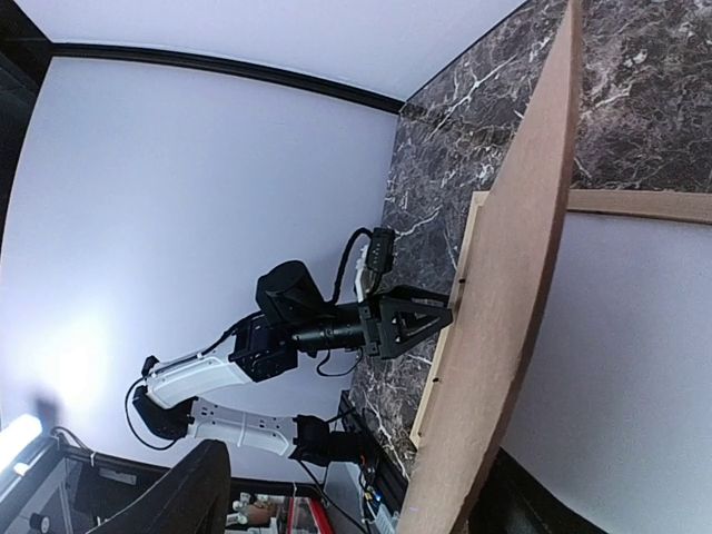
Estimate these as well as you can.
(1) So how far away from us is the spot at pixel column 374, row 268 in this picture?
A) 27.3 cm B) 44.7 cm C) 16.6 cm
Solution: B
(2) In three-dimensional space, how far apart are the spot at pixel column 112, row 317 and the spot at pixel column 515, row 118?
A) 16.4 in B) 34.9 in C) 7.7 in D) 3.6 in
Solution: B
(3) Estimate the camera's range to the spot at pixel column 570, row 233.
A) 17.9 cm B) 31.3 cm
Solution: B
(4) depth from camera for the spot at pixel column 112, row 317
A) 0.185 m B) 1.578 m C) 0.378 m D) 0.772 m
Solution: D
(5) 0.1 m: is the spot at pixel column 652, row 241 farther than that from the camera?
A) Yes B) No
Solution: A
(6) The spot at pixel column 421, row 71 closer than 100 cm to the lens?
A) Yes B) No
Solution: A
